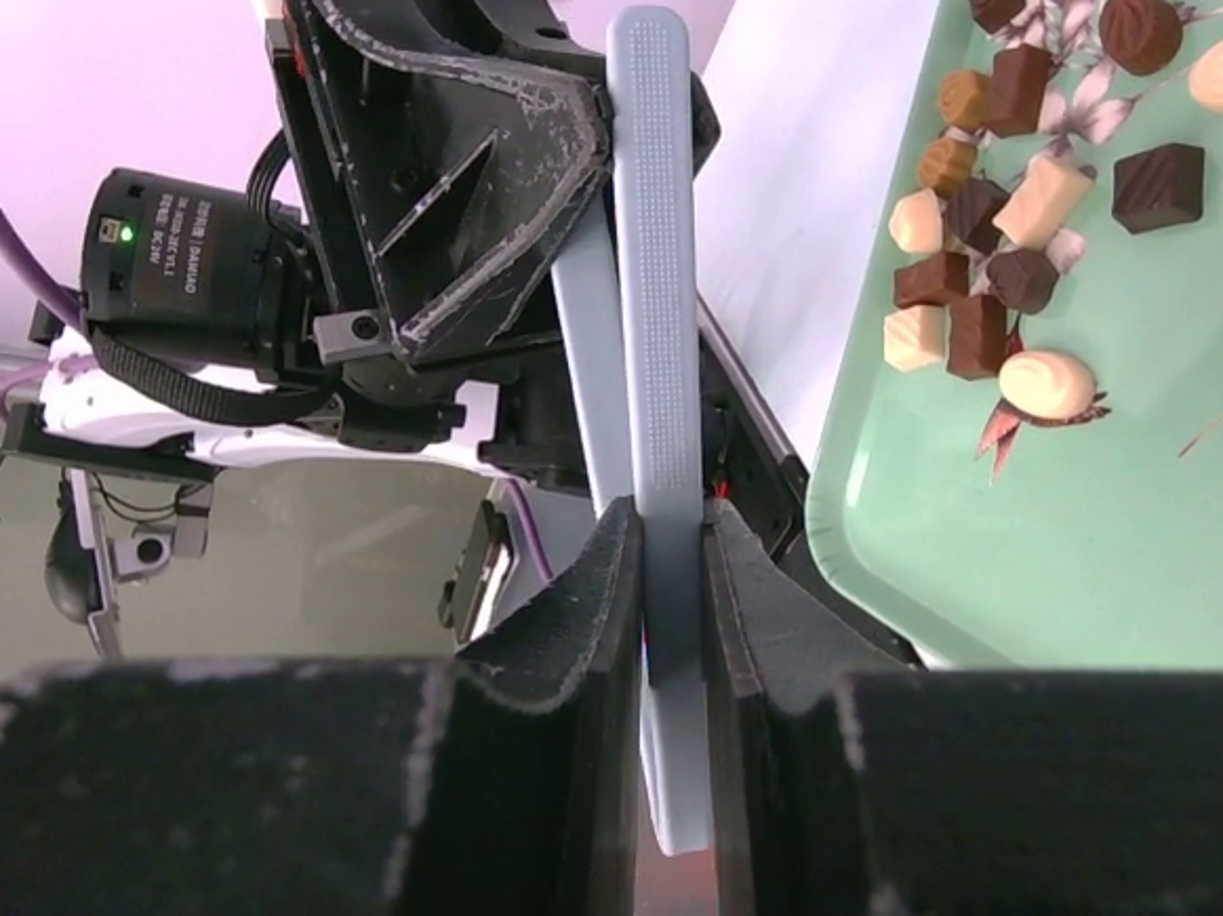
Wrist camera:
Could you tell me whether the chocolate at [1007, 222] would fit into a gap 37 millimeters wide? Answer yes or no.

yes

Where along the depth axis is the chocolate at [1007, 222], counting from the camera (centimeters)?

34.1 centimeters

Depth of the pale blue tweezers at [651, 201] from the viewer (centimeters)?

12.5 centimeters

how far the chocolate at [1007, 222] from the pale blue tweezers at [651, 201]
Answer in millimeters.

262 millimeters

